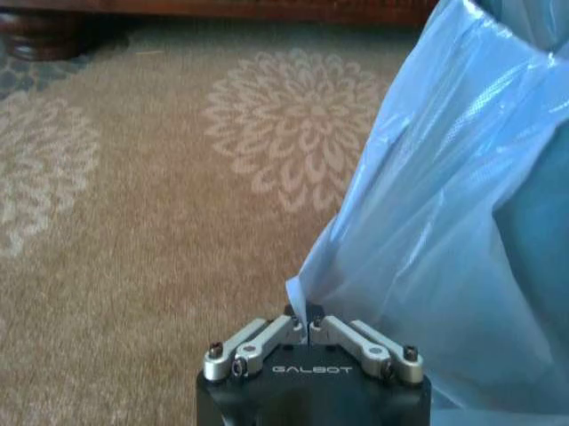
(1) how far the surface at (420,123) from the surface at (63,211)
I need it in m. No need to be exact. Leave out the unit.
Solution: 0.44
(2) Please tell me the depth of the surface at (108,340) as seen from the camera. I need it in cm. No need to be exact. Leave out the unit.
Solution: 30
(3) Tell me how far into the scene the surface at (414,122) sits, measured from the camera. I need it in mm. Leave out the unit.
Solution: 151
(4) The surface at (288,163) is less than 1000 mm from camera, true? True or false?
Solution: true
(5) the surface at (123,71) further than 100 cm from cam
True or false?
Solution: false
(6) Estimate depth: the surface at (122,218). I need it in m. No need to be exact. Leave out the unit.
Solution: 0.39
